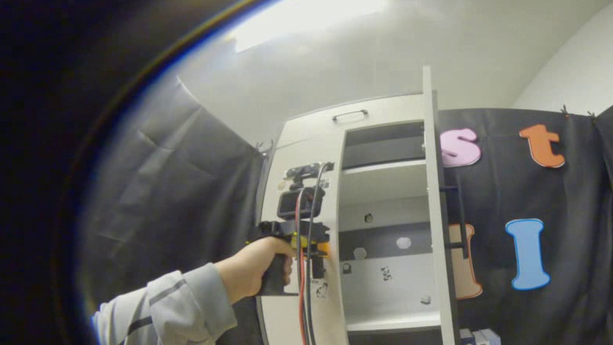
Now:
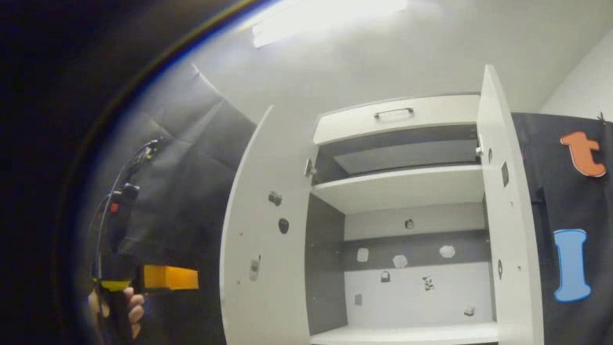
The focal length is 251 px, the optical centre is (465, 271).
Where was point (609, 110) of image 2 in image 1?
[575, 103]
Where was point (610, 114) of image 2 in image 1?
[575, 106]
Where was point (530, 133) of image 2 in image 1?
[489, 128]
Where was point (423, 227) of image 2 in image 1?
[381, 220]
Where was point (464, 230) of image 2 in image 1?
[419, 222]
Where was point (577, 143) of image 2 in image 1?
[536, 135]
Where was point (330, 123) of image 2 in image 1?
[293, 127]
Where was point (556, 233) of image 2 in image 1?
[511, 222]
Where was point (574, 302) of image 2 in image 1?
[532, 291]
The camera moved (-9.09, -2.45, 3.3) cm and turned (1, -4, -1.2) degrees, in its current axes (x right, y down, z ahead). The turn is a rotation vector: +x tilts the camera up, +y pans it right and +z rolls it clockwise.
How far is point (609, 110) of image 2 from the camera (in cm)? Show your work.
In image 1: (575, 103)
Lens distortion: too large to triangulate
Depth by eye ≈ 101.1 cm
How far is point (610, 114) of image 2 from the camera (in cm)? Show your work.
In image 1: (575, 106)
Lens distortion: too large to triangulate
Depth by eye ≈ 101.1 cm
